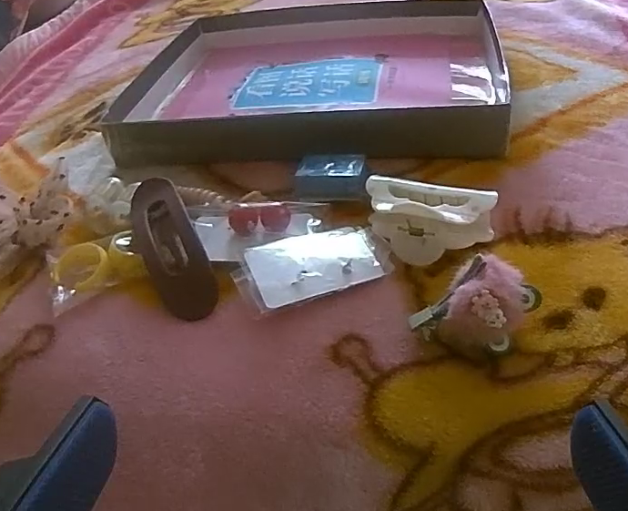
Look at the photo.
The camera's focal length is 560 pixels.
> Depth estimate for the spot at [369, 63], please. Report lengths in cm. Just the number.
48.3
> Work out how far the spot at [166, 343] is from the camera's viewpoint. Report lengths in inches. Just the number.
10.9
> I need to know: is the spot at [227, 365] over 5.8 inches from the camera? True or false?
True
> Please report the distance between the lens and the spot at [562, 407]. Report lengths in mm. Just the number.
218
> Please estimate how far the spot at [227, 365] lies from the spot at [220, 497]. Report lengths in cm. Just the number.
6.4
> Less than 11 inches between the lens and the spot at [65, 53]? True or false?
False
